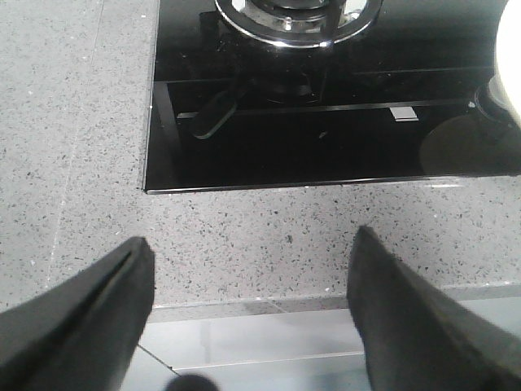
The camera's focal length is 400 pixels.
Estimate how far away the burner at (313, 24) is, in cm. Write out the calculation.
True size ~ 13.8 cm
Edge pixels: (230, 24), (369, 24)
Size in the image = 369 - 230 = 139 px
Distance = focal length * true size / size in the image = 400 * 13.8 / 139 = 39.7 cm
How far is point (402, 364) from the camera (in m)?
0.09
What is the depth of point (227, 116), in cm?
34.5
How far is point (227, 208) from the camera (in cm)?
30.2
